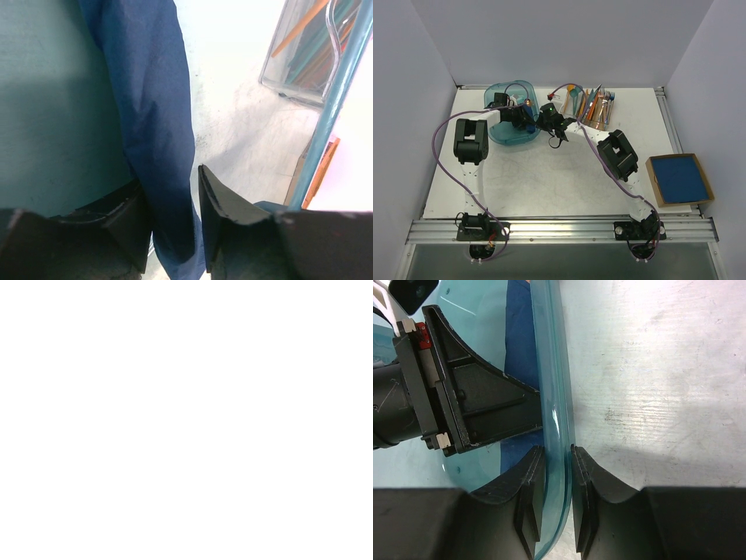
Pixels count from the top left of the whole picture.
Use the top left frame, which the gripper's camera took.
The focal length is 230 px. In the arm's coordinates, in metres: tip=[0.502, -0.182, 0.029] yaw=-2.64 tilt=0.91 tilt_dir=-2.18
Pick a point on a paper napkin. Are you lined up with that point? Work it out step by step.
Paper napkin: at (154, 105)
Where the gripper would land if lowered straight down: (162, 160)
Error right in the image ≈ -0.027 m
Error up in the image ≈ 0.055 m
Image right, in the arm's axes = (cos(yaw), sin(yaw)) = (cos(-2.64), sin(-2.64)) = (-0.877, -0.481)
Image up, in the arm's axes = (-sin(yaw), cos(yaw)) = (0.481, -0.877)
Move = error right × image right + error up × image up = -0.027 × (-0.877, -0.481) + 0.055 × (0.481, -0.877) = (0.050, -0.035) m
Target = tip + move = (0.502, -0.182) + (0.050, -0.035) = (0.552, -0.217) m
Distance to move = √(0.050² + (-0.035)²) = 0.061 m
Lined up (within 0.02 m)? 0.061 ≥ 0.02, so no
